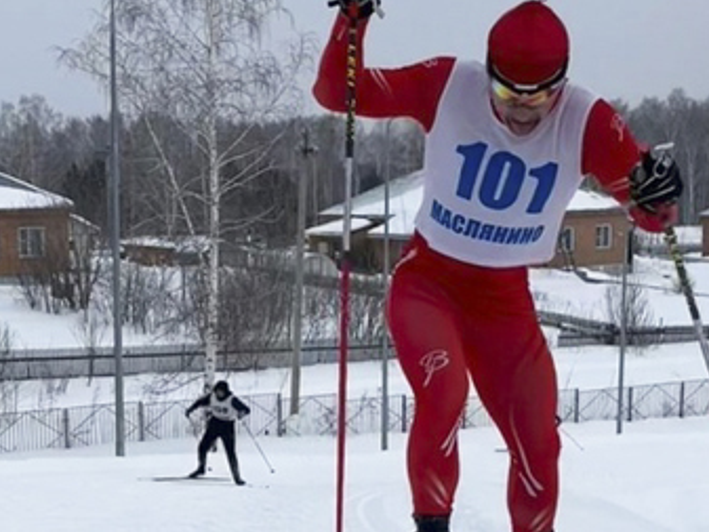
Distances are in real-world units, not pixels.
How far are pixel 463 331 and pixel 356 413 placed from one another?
862 inches

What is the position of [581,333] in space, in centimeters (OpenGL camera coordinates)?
(843, -255, -3731)

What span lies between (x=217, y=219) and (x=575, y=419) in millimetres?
12142

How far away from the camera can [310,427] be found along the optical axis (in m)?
24.4

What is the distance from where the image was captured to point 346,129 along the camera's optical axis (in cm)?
396

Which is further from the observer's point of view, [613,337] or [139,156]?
[613,337]

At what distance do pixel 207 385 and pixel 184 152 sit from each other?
206 inches

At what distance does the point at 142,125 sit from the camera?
67.9ft

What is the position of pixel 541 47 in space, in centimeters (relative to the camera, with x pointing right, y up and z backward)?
(69, 82, -376)

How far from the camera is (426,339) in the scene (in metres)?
3.89

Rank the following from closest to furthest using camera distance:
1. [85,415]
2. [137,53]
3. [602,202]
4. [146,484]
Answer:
[146,484] → [137,53] → [85,415] → [602,202]

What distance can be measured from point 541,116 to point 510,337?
907 mm

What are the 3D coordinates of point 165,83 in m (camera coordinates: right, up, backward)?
(-3.92, 3.79, -19.75)

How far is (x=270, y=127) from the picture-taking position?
2103 centimetres

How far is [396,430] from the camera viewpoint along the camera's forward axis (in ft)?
84.1

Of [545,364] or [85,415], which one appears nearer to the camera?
[545,364]

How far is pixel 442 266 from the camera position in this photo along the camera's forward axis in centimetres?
412

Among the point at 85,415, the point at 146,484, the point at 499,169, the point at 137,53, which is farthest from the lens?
the point at 85,415

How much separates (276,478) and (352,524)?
6170 millimetres

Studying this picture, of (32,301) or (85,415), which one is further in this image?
(32,301)

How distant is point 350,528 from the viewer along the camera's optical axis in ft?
23.6

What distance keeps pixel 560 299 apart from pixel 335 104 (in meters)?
42.6

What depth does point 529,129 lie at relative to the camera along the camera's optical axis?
13.1 ft
